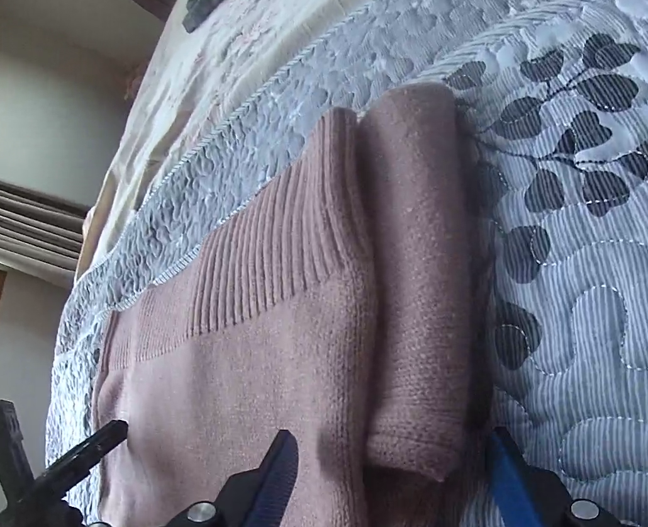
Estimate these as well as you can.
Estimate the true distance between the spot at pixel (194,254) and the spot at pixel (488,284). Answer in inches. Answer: 13 in
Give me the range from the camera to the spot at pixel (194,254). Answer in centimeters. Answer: 39 cm
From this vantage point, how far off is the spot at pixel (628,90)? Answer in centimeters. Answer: 9 cm
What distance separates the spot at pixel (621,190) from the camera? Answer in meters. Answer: 0.09 m
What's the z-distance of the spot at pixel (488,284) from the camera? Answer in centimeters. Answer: 12 cm
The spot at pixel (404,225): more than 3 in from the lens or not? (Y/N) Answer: Y
